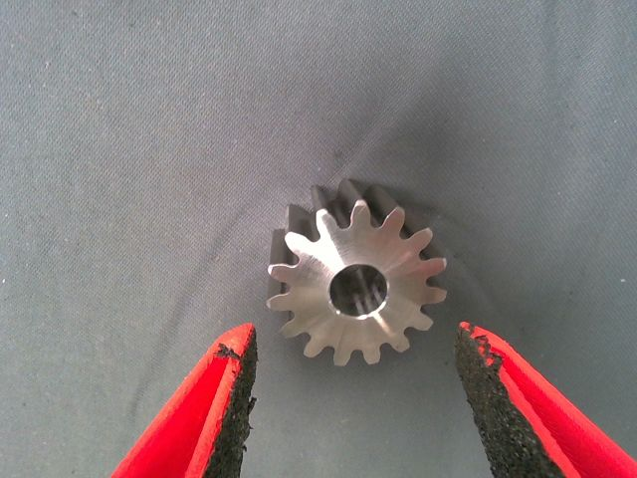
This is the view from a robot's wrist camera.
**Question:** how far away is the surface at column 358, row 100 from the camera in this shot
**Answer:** 0.112 m.

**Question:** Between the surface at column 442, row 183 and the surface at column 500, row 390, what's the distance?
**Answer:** 0.067 m.

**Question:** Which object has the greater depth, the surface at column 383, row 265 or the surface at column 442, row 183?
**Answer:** The surface at column 442, row 183.

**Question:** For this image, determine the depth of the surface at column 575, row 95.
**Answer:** 0.116 m.

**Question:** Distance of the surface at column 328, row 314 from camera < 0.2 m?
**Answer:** Yes.

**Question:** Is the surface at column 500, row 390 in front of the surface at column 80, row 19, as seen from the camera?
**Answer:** Yes.

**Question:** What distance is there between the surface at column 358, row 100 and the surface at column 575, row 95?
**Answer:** 0.067 m.

